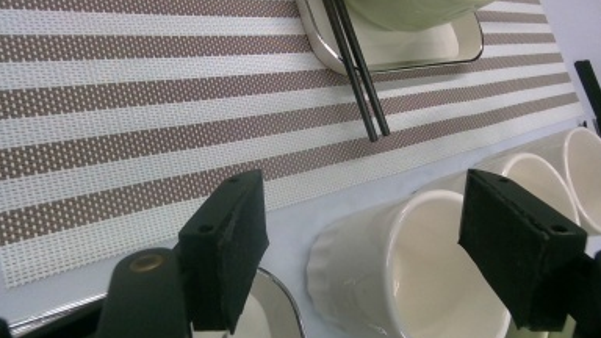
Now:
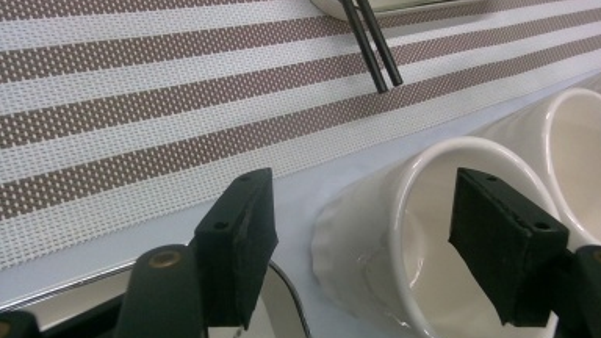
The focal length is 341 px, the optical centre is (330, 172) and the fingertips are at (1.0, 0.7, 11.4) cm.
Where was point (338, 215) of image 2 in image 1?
[334, 243]
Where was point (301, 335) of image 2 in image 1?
out of view
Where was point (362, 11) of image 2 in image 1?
[360, 71]
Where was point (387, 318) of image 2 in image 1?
[370, 329]
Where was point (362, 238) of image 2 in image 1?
[355, 262]
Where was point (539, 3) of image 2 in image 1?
[502, 68]
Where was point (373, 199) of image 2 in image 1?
[365, 229]
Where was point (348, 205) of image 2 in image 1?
[343, 236]
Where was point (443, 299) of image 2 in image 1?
[422, 315]
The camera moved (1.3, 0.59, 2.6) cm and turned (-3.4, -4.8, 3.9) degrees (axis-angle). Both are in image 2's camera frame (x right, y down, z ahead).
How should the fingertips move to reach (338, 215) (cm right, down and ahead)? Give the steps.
Same point in image 1: (334, 243)
Lens distortion: small
Corrected for the turn = (334, 243) rotated by (3.4, 4.8, -3.9) degrees = (367, 221)
Disparity in x = 367 - 338 = 29 px
Pixels from centre = 367 - 330 = 37 px
Depth = (focal length × move right - pixels from centre × move ahead) / disparity = (341 × 1.3 - 37 × 2.6) / 29 = (443.3 - 96.2) / 29 = 347.1 / 29 = 12.0 cm
Right of the camera = (x - centre x) × depth / focal length = (338 - 330) × 12.0 / 341 = 0.3 cm
Down from the camera = (y - centre y) × depth / focal length = (215 - 172) × 12.0 / 341 = 1.5 cm
From the fingertips = (right, down, depth) - fingertips = (0.3, 1.5, 12.0) - (1.0, 0.7, 11.4) = (-0.7, 0.8, 0.6) cm
Between the fingers? yes
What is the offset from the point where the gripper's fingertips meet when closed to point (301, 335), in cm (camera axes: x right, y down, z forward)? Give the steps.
Same point in image 1: out of view, so can't triangulate
Depth by eye ≈ 11.4 cm
Right of the camera = (x - centre x) × depth / focal length = (301 - 330) × 11.4 / 341 = -1.0 cm
Down from the camera = (y - centre y) × depth / focal length = (335 - 172) × 11.4 / 341 = 5.4 cm
From the fingertips = (right, down, depth) - fingertips = (-1.0, 5.4, 11.4) - (1.0, 0.7, 11.4) = (-2.0, 4.7, 0.0) cm
Between the fingers? no
